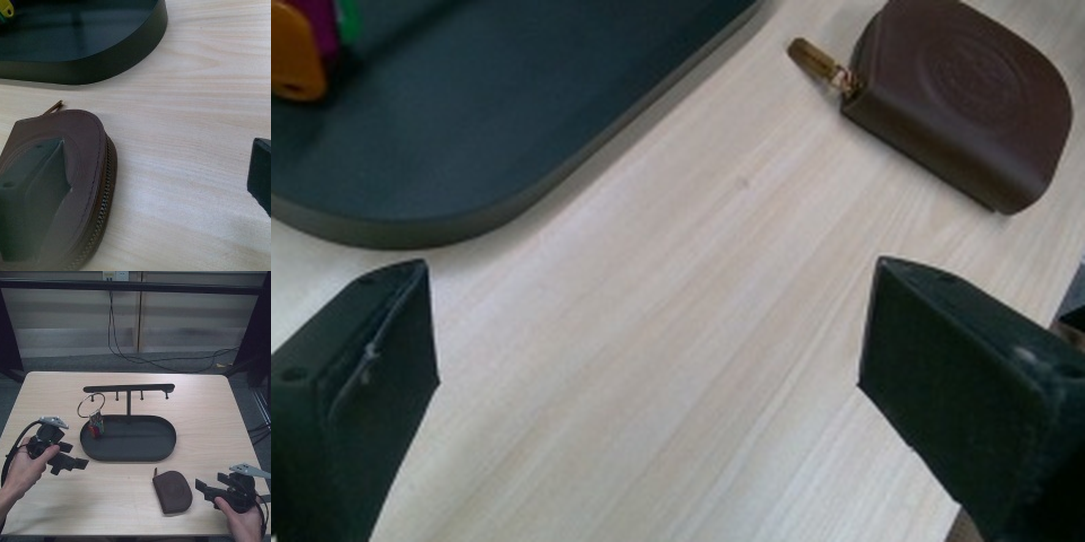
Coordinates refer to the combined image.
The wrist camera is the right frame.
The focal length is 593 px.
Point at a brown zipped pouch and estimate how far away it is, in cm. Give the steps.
Location: (969, 90)
Edges: (863, 32), (1058, 157)
Size in the image = sqrt((1058 - 863)^2 + (157 - 32)^2) = 232 px
Real size ≈ 10.6 cm
Distance from the camera = focal length * real size / size in the image = 593 * 10.6 / 232 = 27.1 cm
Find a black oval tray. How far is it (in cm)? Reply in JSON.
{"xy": [465, 186], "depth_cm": 22.0}
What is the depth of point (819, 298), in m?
0.245
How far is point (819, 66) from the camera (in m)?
0.277
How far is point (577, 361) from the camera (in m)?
0.210
